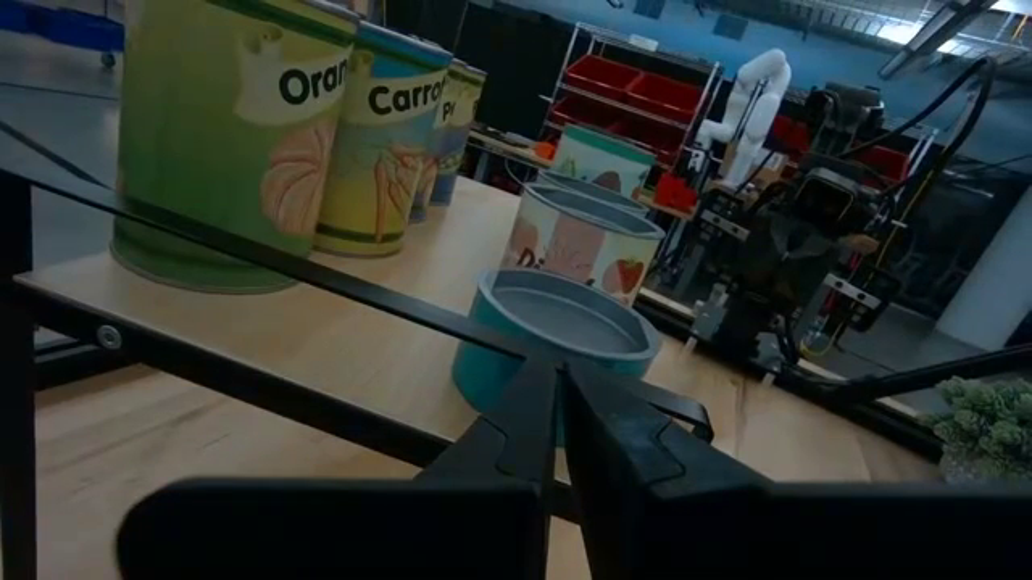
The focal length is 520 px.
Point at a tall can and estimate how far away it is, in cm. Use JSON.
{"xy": [381, 160], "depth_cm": 23.0}
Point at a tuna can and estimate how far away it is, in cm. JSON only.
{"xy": [542, 308], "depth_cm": 18.4}
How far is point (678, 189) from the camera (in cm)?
301.9
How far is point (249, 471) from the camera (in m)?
0.300
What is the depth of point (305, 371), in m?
0.155
